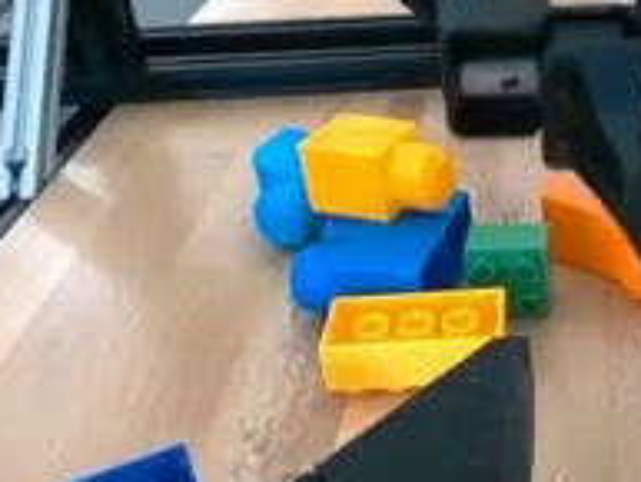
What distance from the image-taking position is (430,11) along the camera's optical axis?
1.974 feet

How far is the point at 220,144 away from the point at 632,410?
0.306 m

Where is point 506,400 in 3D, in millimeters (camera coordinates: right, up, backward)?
(15, -13, -87)

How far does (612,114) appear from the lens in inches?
11.49

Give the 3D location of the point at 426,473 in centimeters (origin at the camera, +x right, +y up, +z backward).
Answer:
(0.8, -1.6, -7.5)

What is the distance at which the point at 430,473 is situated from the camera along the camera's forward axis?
75 mm

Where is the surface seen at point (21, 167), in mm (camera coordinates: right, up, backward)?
(-141, 37, -585)

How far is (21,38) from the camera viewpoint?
0.600 m

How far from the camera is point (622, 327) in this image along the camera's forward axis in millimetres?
399

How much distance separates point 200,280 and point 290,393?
0.308 feet

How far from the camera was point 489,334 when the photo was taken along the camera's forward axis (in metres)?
0.385

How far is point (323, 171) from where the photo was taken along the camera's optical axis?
17.26 inches

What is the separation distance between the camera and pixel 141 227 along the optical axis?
1.748ft

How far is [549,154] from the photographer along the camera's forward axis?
329 mm
